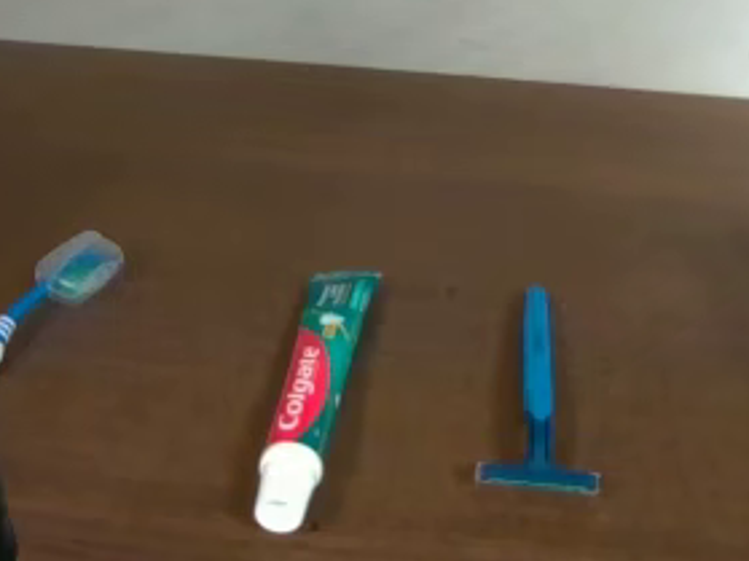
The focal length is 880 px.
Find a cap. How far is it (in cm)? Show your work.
Location: (291, 468)
Edges: (282, 533), (294, 443)
Span in pixels = sqrt((294 - 282)^2 + (533 - 443)^2) = 91 px
True span: about 2.8 cm
Distance = focal length * true span / span in pixels = 880 * 2.8 / 91 = 27.1 cm
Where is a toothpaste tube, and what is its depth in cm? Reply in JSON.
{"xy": [339, 293], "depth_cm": 37.8}
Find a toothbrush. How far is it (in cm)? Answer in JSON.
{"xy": [81, 264], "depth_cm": 39.1}
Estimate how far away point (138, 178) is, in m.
0.481
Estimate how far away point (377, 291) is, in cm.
40.4
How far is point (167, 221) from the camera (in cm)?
44.7
